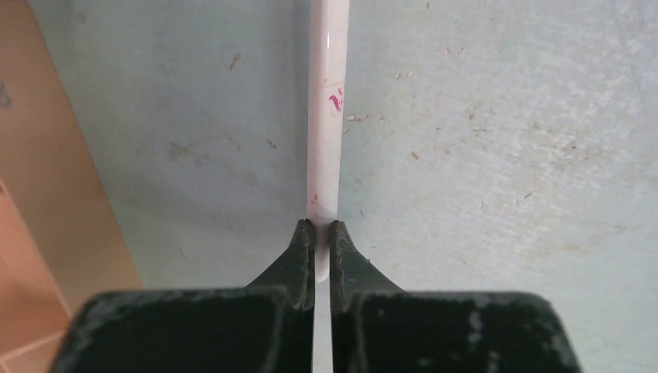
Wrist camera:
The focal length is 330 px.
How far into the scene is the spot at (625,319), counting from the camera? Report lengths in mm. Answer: 141 mm.
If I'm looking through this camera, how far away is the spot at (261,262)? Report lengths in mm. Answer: 179 mm.
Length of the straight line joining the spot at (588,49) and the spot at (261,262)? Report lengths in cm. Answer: 16 cm.
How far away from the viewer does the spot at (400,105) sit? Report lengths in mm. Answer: 129 mm.
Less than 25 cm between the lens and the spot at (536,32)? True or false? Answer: True.
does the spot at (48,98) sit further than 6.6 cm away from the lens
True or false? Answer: True.
